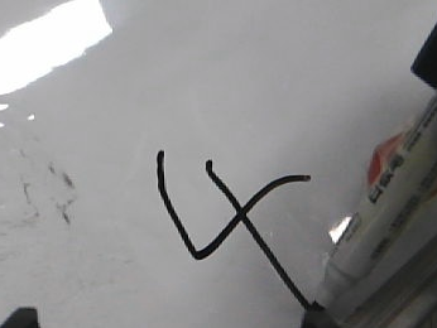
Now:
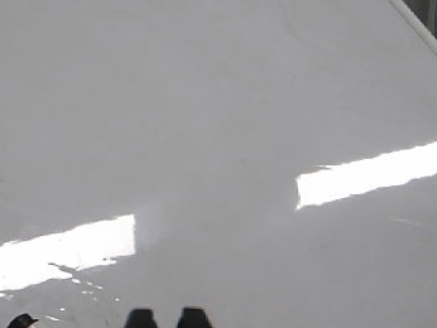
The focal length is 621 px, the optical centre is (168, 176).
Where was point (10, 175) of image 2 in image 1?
out of view
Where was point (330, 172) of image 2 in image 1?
out of view
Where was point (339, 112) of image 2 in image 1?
out of view
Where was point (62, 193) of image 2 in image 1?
out of view
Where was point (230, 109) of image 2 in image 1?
out of view
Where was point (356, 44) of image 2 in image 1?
out of view
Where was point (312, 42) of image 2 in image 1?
out of view
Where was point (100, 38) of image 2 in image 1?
out of view
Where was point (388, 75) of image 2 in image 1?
out of view
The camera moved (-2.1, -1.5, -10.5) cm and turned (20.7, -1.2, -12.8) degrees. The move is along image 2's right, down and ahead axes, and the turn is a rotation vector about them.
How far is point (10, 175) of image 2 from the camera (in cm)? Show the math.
Same point in image 1: out of view, so can't triangulate
Depth by eye ≈ 34.7 cm
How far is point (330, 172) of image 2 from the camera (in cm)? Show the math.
Same point in image 1: out of view, so can't triangulate
Depth by eye ≈ 46.4 cm
